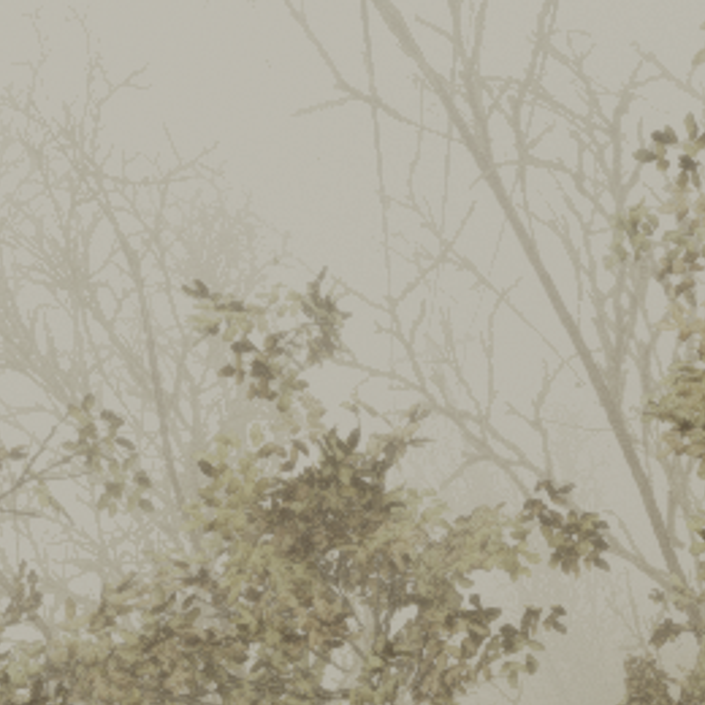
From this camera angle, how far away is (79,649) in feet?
15.5

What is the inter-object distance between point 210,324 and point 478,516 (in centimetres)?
217

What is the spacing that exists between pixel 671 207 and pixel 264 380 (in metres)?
2.22

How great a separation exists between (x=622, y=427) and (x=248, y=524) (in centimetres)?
468

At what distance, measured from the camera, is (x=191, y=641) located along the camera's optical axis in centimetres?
481

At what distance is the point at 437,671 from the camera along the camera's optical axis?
4934mm

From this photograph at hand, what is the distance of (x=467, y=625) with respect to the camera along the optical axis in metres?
5.15

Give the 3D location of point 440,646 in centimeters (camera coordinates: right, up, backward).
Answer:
(53, -178, -496)

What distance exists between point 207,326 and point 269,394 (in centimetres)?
48

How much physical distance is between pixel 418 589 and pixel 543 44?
6.51 meters

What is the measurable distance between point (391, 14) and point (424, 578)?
23.0 feet

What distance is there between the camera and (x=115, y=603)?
502 cm

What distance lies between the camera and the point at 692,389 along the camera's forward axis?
3.52 meters

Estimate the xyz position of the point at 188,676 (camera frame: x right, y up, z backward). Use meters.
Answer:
(-0.92, -1.86, -4.83)

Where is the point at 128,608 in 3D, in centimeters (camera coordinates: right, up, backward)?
(-132, -158, -525)

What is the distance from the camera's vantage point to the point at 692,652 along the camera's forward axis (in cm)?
2493

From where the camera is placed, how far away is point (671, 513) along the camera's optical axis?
26.6ft
